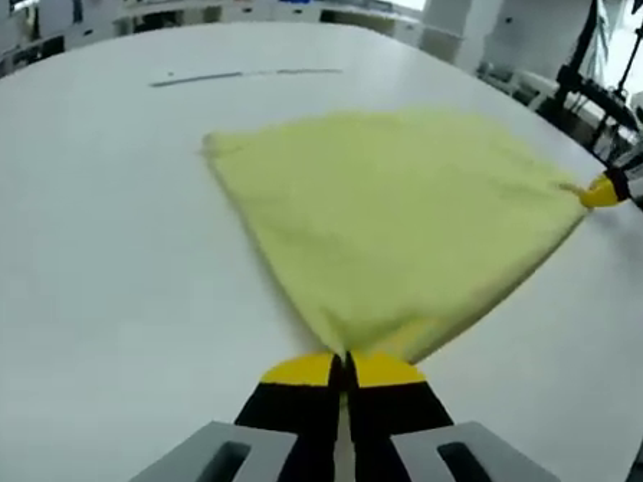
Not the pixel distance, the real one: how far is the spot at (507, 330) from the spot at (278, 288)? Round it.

0.13 metres

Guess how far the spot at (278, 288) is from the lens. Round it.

0.15 metres

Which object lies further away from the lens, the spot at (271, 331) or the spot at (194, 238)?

the spot at (194, 238)

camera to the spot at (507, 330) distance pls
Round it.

0.14 metres

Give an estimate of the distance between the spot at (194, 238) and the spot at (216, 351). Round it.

0.07 metres

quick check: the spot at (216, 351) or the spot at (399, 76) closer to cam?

the spot at (216, 351)

